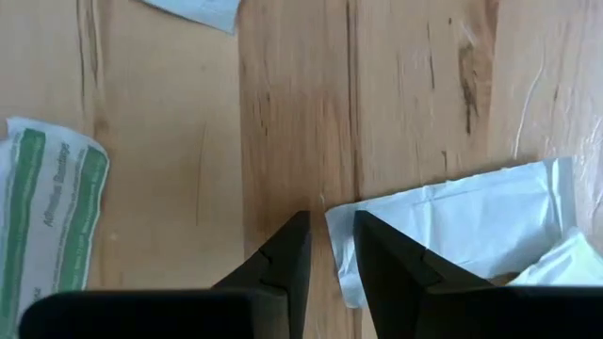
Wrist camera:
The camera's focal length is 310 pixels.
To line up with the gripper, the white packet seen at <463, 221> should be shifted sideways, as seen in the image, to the left.
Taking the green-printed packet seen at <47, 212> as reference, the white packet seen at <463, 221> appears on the right side in the photo.
